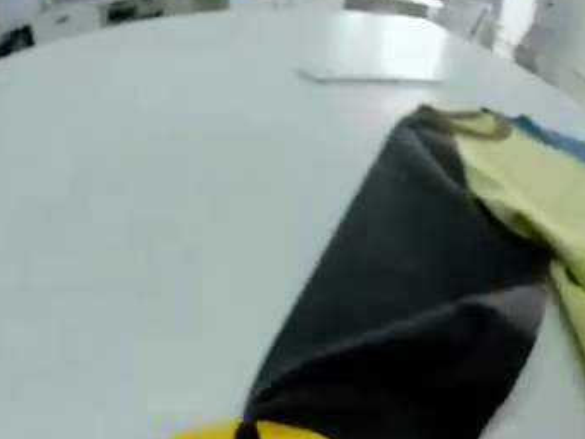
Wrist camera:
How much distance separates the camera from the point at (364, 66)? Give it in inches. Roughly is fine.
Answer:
The point at (364, 66) sits about 19 in away.
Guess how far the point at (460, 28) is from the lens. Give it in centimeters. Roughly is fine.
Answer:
That's 214 cm.
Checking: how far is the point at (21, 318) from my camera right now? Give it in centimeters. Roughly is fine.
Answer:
It's roughly 14 cm from the lens.
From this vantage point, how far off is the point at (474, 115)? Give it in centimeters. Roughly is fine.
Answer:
About 38 cm from the camera.
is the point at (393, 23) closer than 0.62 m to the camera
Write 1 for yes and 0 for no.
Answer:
0
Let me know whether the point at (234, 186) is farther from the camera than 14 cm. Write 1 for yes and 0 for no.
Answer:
1
